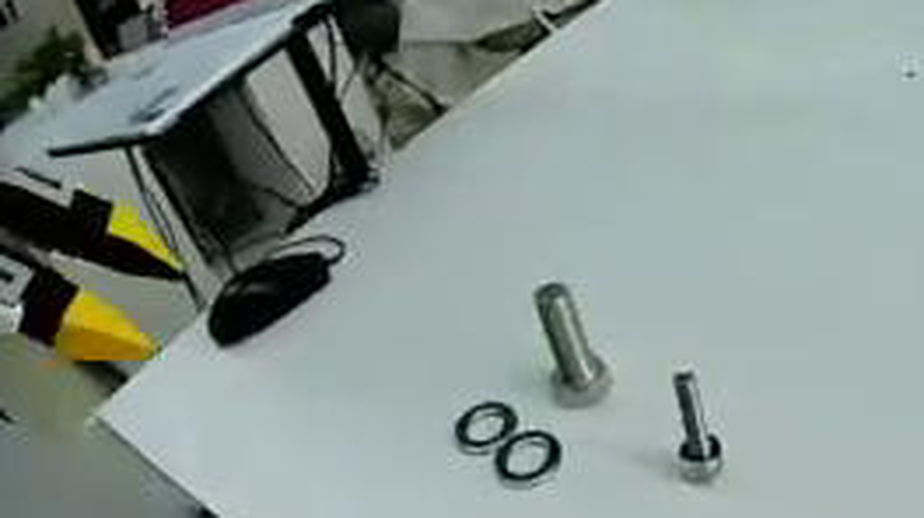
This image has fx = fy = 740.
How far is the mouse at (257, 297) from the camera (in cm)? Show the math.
Real size ≈ 12.2 cm
Edges: (210, 326), (336, 250)
Apparent size = √((336 − 210)² + (326 − 250)²) = 147 px
Depth = focal length × real size ÷ apparent size = 740 × 12.2 ÷ 147 = 61.4 cm
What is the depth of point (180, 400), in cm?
54.0
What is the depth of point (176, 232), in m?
2.205
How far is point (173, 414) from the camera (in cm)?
52.8
